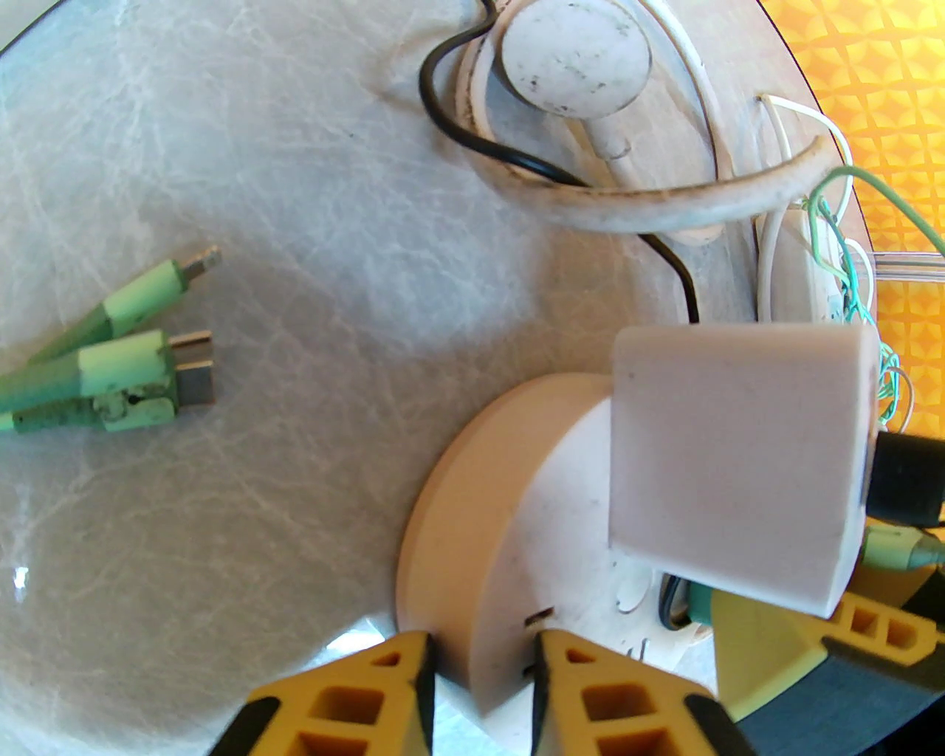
- Which edge of the image, left or right, should be trimmed inward to remove the white adapter cube @ column 738, row 465 while keeping the round white socket @ column 503, row 501?
- right
- Is it wrong to say that the white adapter cube @ column 738, row 465 sits left of the round white socket @ column 503, row 501 from the camera's point of view?
- yes
